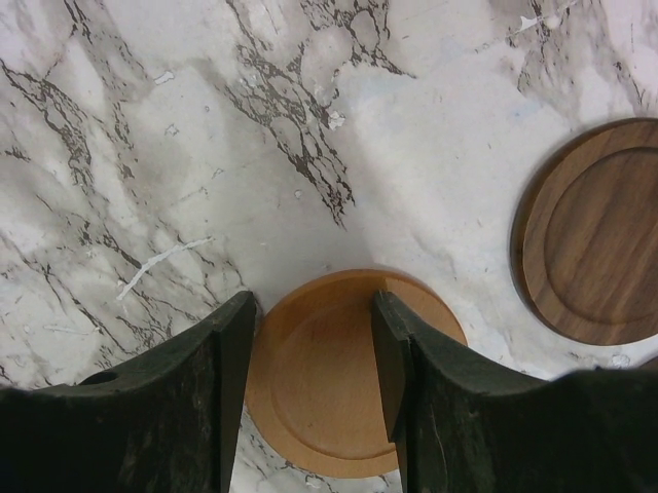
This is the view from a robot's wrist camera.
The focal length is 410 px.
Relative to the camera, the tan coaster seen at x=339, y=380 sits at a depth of 15.9 cm.
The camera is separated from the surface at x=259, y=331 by 15.2 cm.
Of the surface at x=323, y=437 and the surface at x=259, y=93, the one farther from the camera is the surface at x=323, y=437.
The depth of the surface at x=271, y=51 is 13.6 cm.
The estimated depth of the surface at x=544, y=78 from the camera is 14.5 cm.
